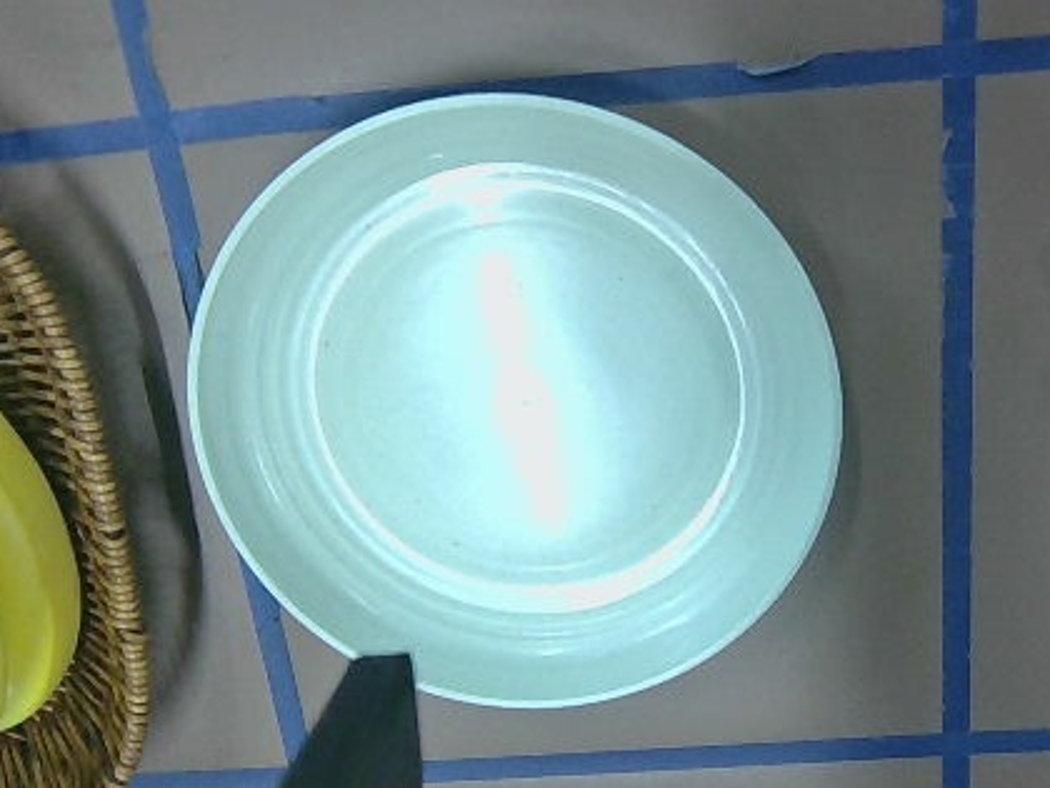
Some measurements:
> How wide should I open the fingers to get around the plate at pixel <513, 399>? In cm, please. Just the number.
19.7
